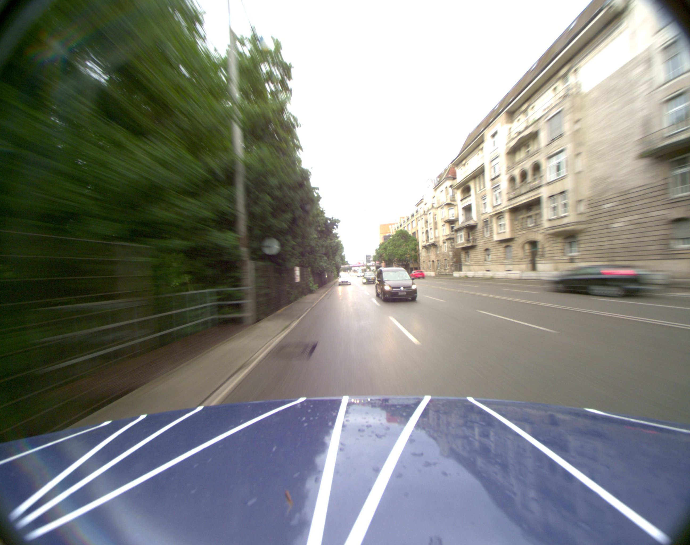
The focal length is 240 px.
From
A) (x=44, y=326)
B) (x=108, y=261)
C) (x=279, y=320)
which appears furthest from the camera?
(x=279, y=320)

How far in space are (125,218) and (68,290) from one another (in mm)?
1402

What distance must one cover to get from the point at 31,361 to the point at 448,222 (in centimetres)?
4977

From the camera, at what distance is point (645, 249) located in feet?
51.6

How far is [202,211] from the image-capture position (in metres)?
5.35

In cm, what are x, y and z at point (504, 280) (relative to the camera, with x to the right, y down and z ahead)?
(1662, 50, 2539)

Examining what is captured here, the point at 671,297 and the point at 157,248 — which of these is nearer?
the point at 157,248

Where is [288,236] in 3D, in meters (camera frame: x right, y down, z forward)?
(-2.16, -1.45, 9.09)

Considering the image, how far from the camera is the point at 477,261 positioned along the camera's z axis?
36.0 metres

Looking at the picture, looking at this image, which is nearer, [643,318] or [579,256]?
[643,318]

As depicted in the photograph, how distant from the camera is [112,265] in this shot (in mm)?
3996

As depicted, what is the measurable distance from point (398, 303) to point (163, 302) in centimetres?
987

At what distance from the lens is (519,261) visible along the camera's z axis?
27.2 meters

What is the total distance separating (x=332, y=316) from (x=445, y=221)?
42697 millimetres

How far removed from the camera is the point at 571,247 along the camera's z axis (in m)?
21.7

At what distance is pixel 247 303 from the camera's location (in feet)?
27.0

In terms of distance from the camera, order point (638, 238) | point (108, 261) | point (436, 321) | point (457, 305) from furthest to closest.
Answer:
1. point (638, 238)
2. point (457, 305)
3. point (436, 321)
4. point (108, 261)

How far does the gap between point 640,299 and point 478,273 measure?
74.4 ft

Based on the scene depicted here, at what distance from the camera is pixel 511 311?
8.77m

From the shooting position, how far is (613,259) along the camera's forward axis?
1762cm

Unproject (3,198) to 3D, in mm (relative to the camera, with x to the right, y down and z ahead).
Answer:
(-2815, -633, 1989)

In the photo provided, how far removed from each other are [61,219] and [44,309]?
1692mm

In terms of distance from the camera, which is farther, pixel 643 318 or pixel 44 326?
pixel 643 318
